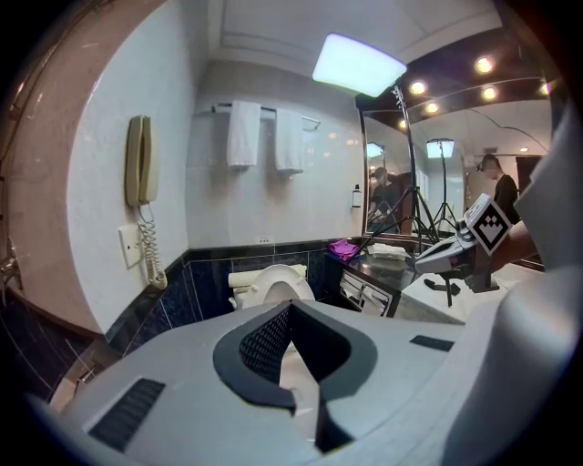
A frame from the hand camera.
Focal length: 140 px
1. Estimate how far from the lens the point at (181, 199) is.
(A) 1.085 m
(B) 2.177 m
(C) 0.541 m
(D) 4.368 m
C
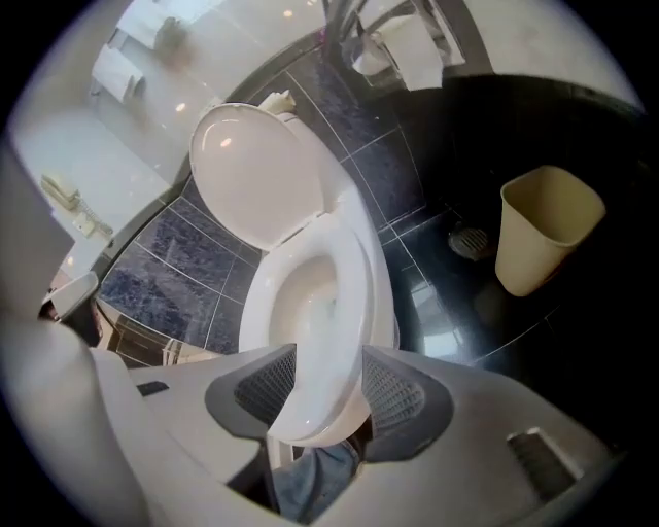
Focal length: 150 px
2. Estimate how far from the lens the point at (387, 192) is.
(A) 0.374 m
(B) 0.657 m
B
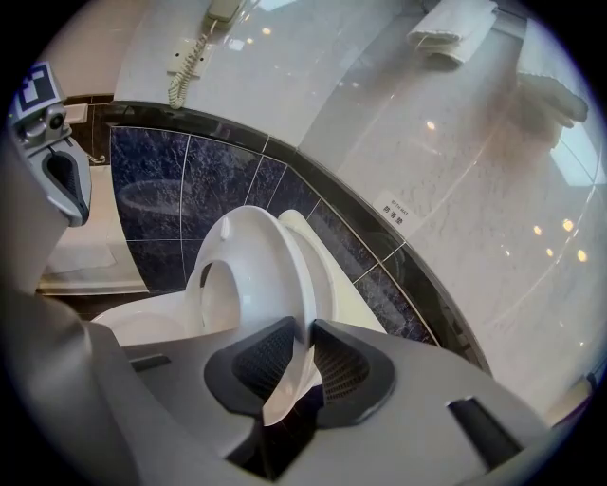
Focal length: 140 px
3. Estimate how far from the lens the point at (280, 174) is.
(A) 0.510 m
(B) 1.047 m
A
